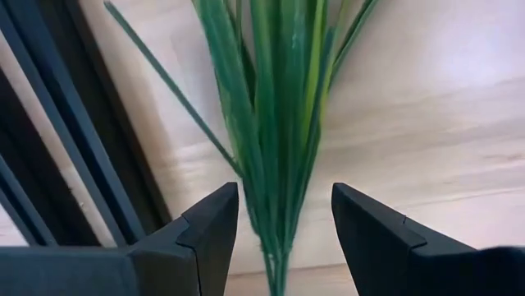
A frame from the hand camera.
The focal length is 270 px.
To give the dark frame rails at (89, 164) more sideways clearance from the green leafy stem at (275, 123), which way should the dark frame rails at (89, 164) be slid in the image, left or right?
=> left
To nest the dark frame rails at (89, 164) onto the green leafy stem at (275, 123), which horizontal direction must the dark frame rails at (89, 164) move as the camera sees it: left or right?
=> right
